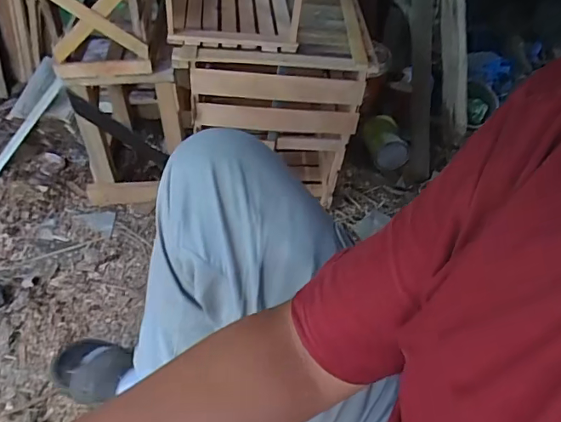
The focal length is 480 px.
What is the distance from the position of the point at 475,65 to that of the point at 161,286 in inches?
57.24

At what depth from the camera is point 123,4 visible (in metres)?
0.92

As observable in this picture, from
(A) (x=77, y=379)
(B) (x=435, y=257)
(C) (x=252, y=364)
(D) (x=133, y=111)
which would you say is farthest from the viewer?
(D) (x=133, y=111)

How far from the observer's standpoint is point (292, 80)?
943 mm

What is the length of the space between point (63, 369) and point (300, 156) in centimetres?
78.9

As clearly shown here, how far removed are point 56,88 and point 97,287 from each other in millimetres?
596

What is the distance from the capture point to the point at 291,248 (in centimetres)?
46.4

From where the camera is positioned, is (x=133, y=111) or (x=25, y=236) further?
(x=133, y=111)

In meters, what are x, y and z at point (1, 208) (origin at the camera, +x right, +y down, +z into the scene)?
(-0.696, -0.005, 1.187)

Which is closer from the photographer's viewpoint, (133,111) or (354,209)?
(354,209)

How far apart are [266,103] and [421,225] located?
2.412ft

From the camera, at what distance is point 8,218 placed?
116.3 cm

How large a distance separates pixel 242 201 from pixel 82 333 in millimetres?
659

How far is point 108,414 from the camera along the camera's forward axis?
30.1 cm

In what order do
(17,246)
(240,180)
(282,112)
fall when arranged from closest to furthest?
(240,180) → (282,112) → (17,246)

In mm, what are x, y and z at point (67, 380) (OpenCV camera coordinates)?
(-345, 275, 772)

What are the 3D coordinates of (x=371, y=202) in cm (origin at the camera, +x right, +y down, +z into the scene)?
(24.5, -2.4, 128.8)

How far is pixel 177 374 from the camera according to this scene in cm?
33.6

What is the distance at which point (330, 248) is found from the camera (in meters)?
0.49

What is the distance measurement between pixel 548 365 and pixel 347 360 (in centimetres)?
15.1

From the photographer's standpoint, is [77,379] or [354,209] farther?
[354,209]

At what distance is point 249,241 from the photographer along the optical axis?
0.45m

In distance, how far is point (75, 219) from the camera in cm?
116.2
